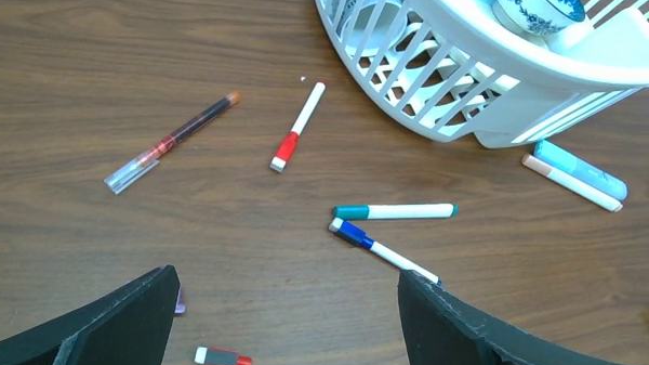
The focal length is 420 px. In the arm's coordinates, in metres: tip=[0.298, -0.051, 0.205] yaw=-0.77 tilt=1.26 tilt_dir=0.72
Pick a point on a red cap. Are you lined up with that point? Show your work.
Red cap: pixel (243, 364)
Where the gripper would land, going straight down: (239, 339)
Error right in the picture ~ 0.004 m
Error up in the picture ~ -0.018 m
Picture right, in the arm's axes = (cos(yaw), sin(yaw)) = (cos(-0.77), sin(-0.77)) = (0.718, -0.696)
Picture up, in the arm's axes = (-sin(yaw), cos(yaw)) = (0.696, 0.718)
Move = error right * picture right + error up * picture up = 0.004 * (0.718, -0.696) + (-0.018) * (0.696, 0.718) = (-0.010, -0.016) m
Target = tip + move = (0.298, -0.051) + (-0.010, -0.016) = (0.288, -0.067) m
Distance to move = sqrt((-0.010)**2 + (-0.016)**2) = 0.019 m
Lined up (within 0.02 m)? 0.019 < 0.02, so yes
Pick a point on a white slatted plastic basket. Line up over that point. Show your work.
White slatted plastic basket: pixel (458, 77)
Where the gripper would land, going straight down: (239, 339)
Error right in the picture ~ 0.152 m
Error up in the picture ~ 0.191 m
Picture right, in the arm's axes = (cos(yaw), sin(yaw)) = (cos(-0.77), sin(-0.77)) = (0.718, -0.696)
Picture up, in the arm's axes = (-sin(yaw), cos(yaw)) = (0.696, 0.718)
Move = error right * picture right + error up * picture up = 0.152 * (0.718, -0.696) + 0.191 * (0.696, 0.718) = (0.242, 0.031) m
Target = tip + move = (0.298, -0.051) + (0.242, 0.031) = (0.540, -0.020) m
Distance to move = sqrt(0.242**2 + 0.031**2) = 0.244 m
Lined up before the move (within 0.02 m)? 0.244 >= 0.02, so no
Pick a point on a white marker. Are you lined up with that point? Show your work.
White marker: pixel (534, 164)
Where the gripper would land, going straight down: (239, 339)
Error right in the picture ~ 0.304 m
Error up in the picture ~ 0.186 m
Picture right, in the arm's axes = (cos(yaw), sin(yaw)) = (cos(-0.77), sin(-0.77)) = (0.718, -0.696)
Picture up, in the arm's axes = (-sin(yaw), cos(yaw)) = (0.696, 0.718)
Move = error right * picture right + error up * picture up = 0.304 * (0.718, -0.696) + 0.186 * (0.696, 0.718) = (0.348, -0.078) m
Target = tip + move = (0.298, -0.051) + (0.348, -0.078) = (0.646, -0.129) m
Distance to move = sqrt(0.348**2 + (-0.078)**2) = 0.357 m
Lined up (within 0.02 m)? 0.357 >= 0.02, so no
